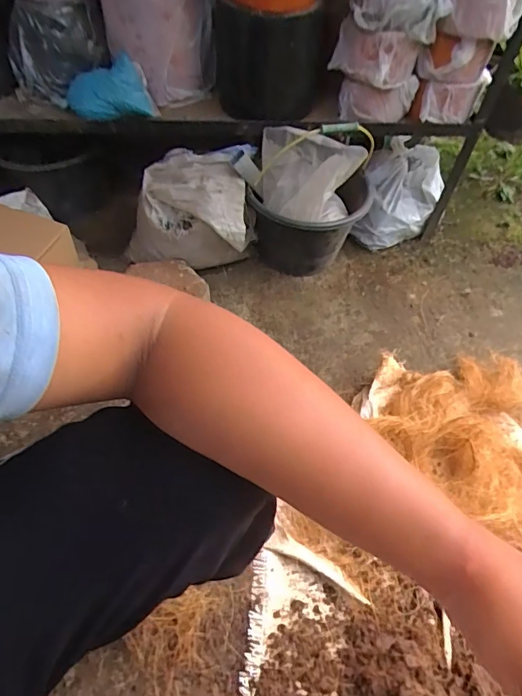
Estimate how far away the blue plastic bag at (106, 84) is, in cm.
85.8
